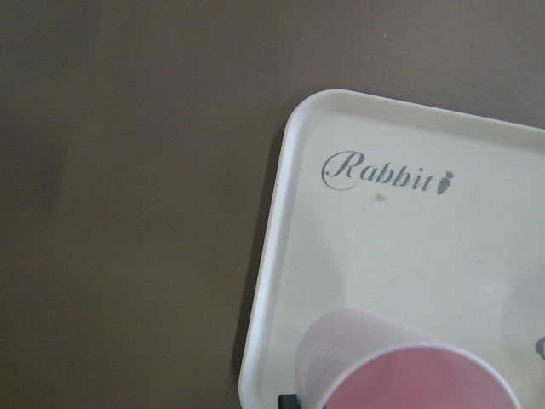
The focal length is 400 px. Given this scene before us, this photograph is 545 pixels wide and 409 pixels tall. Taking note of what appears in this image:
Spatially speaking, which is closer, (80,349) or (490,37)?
(80,349)

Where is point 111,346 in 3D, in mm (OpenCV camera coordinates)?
(-100, 87, 247)

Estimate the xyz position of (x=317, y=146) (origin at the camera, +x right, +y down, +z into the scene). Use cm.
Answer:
(2.9, -4.0, 26.2)

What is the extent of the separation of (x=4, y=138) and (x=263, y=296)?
0.636 feet

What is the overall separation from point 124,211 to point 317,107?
0.14 m

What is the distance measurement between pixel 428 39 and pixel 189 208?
0.655ft

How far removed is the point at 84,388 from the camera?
9.60 inches

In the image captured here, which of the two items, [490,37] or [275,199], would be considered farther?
[490,37]

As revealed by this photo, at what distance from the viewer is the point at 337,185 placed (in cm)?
26.1

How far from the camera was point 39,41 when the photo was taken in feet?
0.85

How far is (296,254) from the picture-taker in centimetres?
25.6

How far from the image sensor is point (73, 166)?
0.832ft

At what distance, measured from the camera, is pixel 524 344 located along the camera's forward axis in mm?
260

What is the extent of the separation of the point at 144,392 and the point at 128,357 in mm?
24

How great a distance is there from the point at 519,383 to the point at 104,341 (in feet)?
0.88

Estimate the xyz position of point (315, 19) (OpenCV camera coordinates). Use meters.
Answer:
(0.029, -0.128, 0.269)

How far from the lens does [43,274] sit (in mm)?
248

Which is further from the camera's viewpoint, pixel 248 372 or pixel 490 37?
pixel 490 37

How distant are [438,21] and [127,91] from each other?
21.7 cm

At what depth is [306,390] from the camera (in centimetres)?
18.8

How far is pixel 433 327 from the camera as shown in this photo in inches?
10.13
